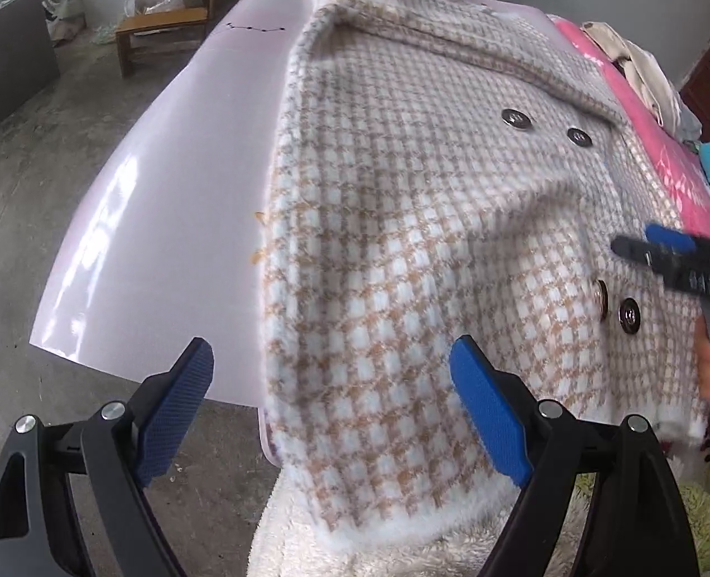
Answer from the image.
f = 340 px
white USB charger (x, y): Not in view
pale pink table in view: Yes
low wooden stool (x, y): (162, 19)
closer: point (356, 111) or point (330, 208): Point (330, 208)
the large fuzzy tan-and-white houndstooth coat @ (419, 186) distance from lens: 18.3 cm
